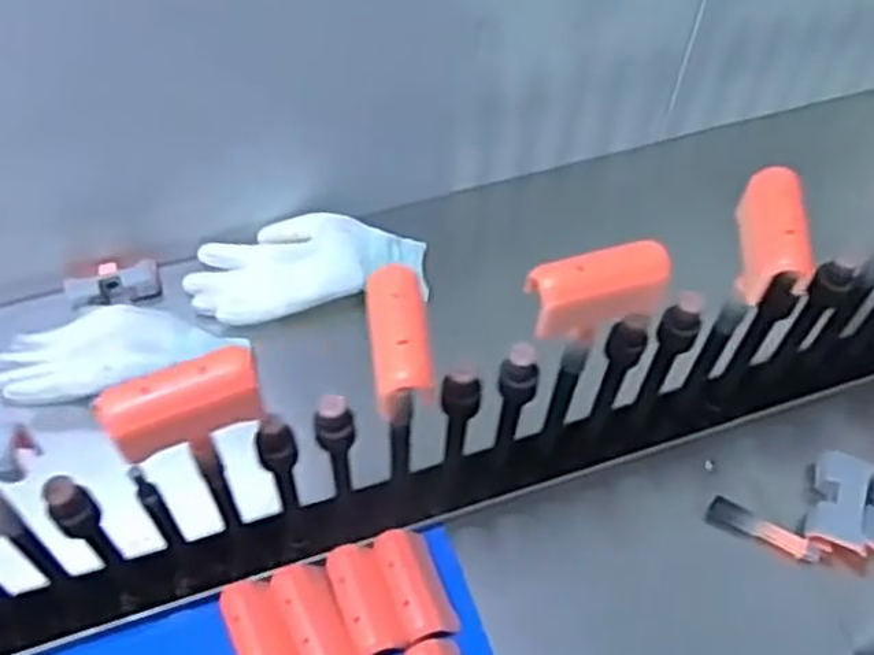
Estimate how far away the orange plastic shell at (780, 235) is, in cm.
53.3
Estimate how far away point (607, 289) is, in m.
0.490
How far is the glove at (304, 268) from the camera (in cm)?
79.7
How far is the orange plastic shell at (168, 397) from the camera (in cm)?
46.1
